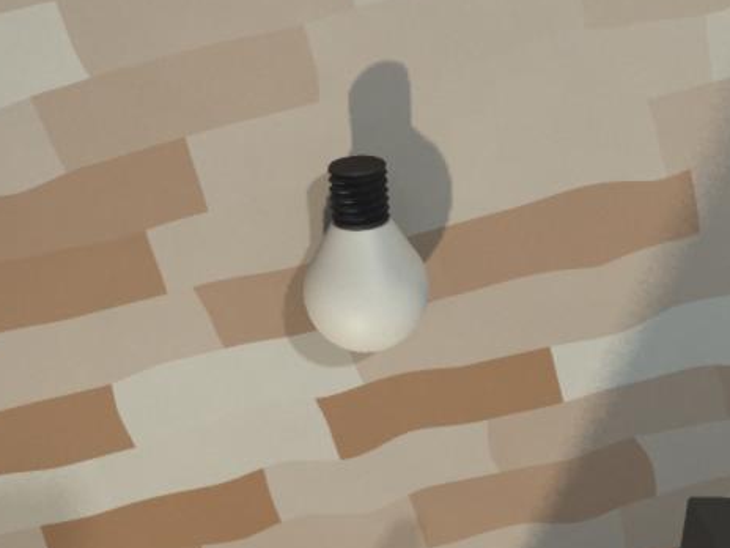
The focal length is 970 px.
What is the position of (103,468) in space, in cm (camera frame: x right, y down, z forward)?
(-7.3, 5.4, 27.6)

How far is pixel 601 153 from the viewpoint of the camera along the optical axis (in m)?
0.237

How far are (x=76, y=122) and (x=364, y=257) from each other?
0.077 metres

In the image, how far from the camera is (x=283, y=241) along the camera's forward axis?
248 millimetres

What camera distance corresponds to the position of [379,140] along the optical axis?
0.778 feet

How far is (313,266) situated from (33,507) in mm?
118

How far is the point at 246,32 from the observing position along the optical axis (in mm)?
227

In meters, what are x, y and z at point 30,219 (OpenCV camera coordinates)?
(-0.083, -0.014, 0.247)

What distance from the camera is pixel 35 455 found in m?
0.275

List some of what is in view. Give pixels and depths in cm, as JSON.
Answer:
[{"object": "bulb", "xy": [364, 265], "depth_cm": 22.2}]

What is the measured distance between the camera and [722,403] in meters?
0.266

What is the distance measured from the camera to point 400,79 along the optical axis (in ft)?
0.758

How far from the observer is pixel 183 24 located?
227 mm
